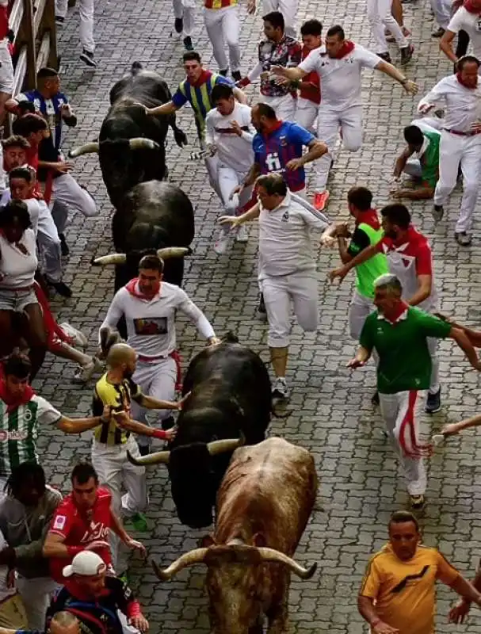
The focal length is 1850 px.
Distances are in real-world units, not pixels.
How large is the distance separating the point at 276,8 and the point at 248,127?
5084mm

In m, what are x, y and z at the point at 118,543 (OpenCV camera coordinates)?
(-0.99, 1.84, 15.09)

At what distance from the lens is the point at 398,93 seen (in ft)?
79.9

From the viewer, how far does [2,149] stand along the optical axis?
62.0ft

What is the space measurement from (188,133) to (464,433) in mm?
7660

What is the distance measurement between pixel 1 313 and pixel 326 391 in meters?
3.36

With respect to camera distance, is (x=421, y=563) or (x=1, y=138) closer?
(x=421, y=563)

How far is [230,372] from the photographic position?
638 inches

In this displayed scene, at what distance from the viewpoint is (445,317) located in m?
15.3

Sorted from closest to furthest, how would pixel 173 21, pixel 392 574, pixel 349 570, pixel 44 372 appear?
pixel 392 574 < pixel 349 570 < pixel 44 372 < pixel 173 21

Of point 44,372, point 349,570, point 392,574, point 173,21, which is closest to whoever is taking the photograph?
point 392,574

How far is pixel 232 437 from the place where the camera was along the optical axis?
1552 cm

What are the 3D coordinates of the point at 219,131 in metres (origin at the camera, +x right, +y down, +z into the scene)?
(-0.23, -2.03, 20.22)

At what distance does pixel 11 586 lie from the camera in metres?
13.5

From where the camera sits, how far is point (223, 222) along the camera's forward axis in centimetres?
1825

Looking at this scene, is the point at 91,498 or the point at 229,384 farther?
the point at 229,384

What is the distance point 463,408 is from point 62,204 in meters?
5.28

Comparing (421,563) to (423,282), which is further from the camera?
(423,282)

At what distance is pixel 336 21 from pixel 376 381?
30.5 feet

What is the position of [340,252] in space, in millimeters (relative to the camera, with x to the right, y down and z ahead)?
(921, -596, 17109)

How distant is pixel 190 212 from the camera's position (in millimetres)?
19812

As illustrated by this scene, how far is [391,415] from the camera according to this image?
15.9 meters

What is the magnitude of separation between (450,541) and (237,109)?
21.0ft
